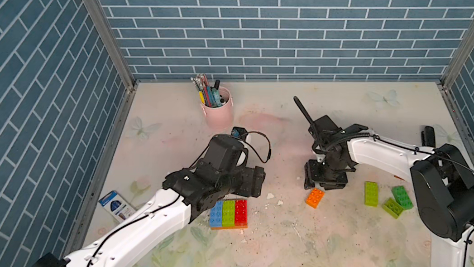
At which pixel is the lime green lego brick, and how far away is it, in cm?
(228, 207), 88.5 cm
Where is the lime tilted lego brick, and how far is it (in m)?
(391, 206), 0.910 m
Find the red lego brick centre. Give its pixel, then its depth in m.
(242, 214), 0.875 m
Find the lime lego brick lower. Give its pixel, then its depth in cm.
(371, 188), 95.1 cm
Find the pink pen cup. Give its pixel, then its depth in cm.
(219, 118), 106.4 cm
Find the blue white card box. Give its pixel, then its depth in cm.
(119, 209), 90.6 cm
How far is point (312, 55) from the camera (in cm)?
118.6
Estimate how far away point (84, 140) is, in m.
0.986
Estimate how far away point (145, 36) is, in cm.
111.4
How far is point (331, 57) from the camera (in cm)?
119.0
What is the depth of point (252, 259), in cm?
84.0
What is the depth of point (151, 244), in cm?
50.3
